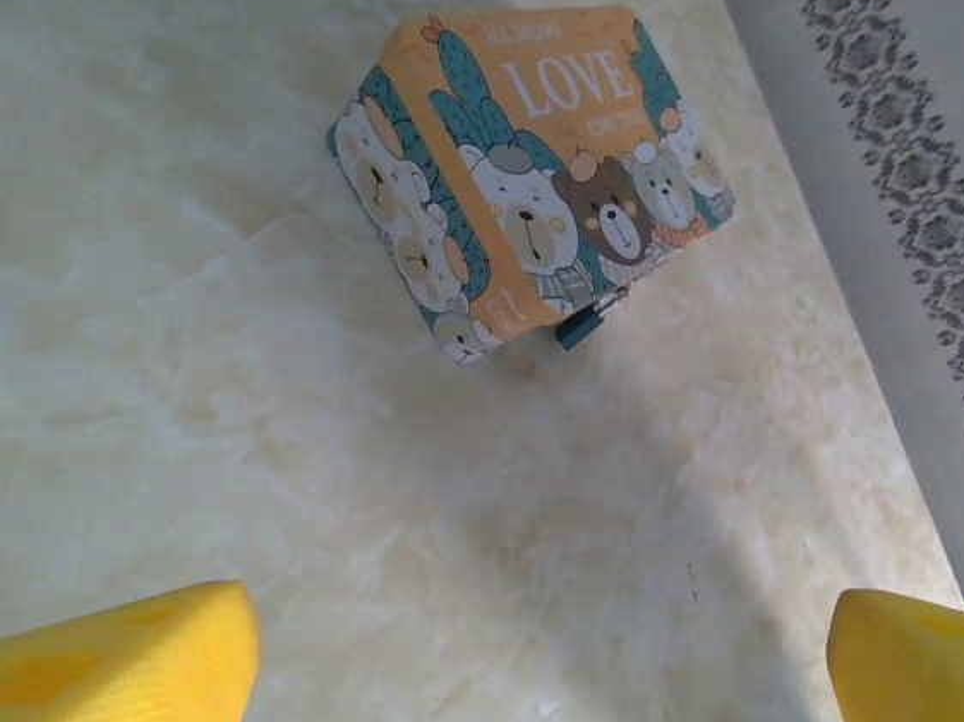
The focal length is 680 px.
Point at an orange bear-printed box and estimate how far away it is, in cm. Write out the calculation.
Position in the image: (524, 158)
Opposite edges: (448, 16), (602, 294)
Apparent span = sqrt((602 - 448)^2 + (294 - 16)^2) = 318 px
Actual span: about 12.6 cm
Depth = focal length * actual span / apparent span = 680 * 12.6 / 318 = 26.9 cm
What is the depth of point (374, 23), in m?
0.341
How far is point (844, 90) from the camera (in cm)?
62.6
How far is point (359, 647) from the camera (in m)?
0.247
